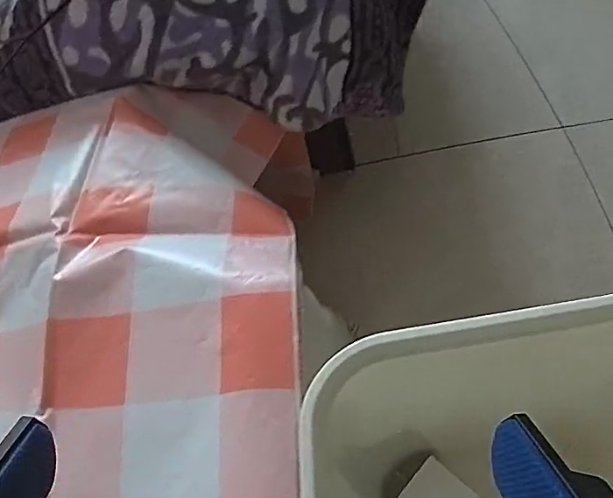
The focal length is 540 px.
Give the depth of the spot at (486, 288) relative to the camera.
about 542 millimeters
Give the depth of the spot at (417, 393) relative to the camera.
about 284 millimeters
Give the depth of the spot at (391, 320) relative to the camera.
about 548 millimeters
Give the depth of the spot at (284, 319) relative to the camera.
about 279 millimeters
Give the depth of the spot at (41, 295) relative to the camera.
about 315 millimeters
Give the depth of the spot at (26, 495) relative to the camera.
about 86 millimeters
